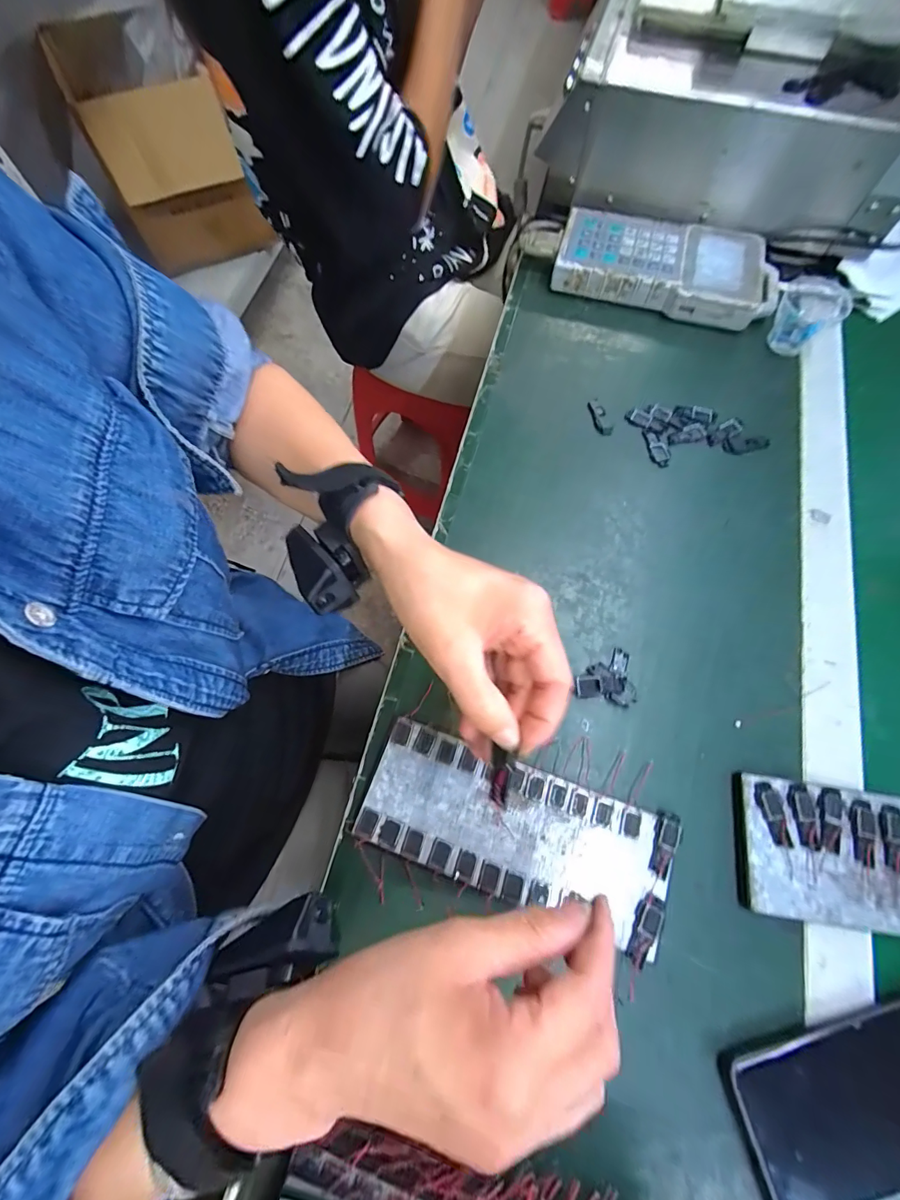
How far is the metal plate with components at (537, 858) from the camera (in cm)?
28.9
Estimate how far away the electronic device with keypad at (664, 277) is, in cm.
45.6
